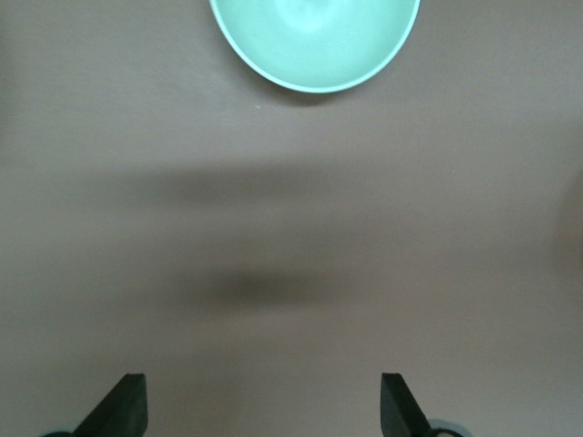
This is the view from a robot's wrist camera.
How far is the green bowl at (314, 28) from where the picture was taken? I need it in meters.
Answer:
0.293 meters, roughly.
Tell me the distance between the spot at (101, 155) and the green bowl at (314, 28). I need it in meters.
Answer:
Estimated: 0.185 meters.
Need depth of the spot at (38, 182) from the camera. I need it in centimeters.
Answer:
About 30.0 centimeters from the camera.
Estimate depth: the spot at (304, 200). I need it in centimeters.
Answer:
Depth: 33.1 centimeters.
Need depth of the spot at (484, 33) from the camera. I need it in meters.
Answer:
0.320 meters, roughly.
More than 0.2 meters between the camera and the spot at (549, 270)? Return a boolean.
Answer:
true
